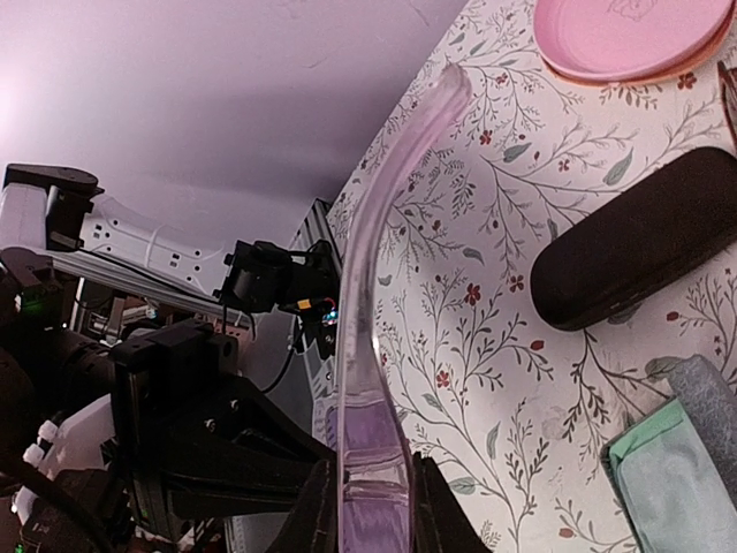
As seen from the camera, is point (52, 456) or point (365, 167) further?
point (365, 167)

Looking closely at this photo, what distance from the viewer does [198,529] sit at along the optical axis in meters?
0.72

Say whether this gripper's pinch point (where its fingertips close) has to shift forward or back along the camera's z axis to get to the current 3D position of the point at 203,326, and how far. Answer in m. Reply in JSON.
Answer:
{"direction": "forward", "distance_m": 0.083}

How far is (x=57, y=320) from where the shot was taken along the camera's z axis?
0.624 ft

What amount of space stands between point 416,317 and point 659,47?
12.77 inches

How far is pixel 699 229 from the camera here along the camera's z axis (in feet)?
0.52

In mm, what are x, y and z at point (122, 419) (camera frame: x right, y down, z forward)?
(-102, 60, 132)

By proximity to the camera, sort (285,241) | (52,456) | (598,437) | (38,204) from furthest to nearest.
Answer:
(285,241) > (38,204) > (598,437) > (52,456)

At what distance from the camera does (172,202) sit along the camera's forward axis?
24.87 inches

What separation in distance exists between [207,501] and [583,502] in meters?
0.21

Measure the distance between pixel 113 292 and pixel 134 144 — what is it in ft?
1.38

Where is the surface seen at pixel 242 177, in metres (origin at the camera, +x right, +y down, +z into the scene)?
(-0.222, -0.167, 0.646)

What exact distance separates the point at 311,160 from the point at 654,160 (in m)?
0.55

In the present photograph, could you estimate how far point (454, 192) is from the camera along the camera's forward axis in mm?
389

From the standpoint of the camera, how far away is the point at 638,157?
22.5 centimetres

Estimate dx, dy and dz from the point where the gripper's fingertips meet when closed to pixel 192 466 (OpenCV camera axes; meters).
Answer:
(-0.072, 0.024, 0.040)

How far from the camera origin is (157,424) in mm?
133

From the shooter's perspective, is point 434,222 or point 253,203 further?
point 253,203

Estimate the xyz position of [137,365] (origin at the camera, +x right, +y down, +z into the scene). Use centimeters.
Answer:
(-9.3, 3.6, 13.5)

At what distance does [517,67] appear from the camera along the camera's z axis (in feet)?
1.17

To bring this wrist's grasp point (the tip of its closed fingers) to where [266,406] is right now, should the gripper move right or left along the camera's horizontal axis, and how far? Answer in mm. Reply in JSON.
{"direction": "left", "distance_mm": 50}

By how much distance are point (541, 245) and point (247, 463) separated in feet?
0.82

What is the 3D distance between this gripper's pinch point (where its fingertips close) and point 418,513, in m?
0.03

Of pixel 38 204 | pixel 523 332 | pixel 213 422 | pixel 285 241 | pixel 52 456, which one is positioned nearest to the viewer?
pixel 52 456

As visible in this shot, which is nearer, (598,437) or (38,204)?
(598,437)

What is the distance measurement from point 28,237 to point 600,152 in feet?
1.58

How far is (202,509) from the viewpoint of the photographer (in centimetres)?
13.7
